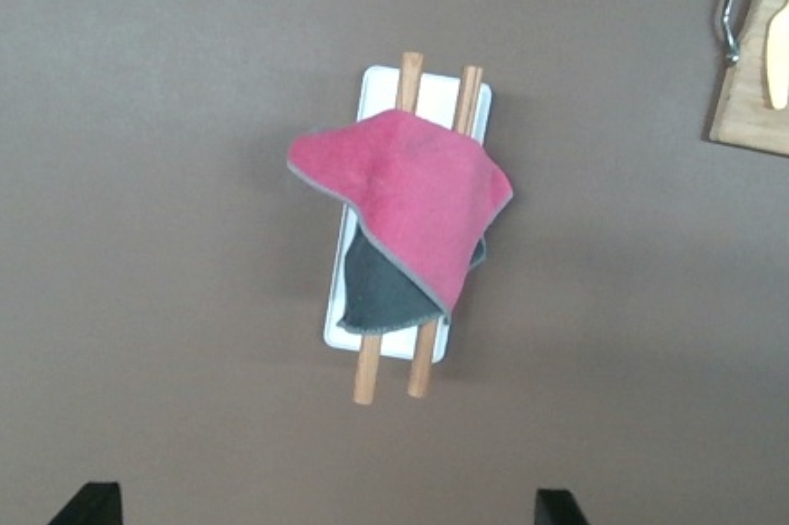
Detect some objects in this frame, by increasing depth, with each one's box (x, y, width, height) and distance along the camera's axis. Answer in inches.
wooden stick: [354, 52, 70, 354], 18.1 in
pink cloth: [289, 110, 224, 204], 18.2 in
wooden stick: [408, 65, 76, 334], 18.9 in
white rectangular tray: [323, 65, 168, 298], 22.2 in

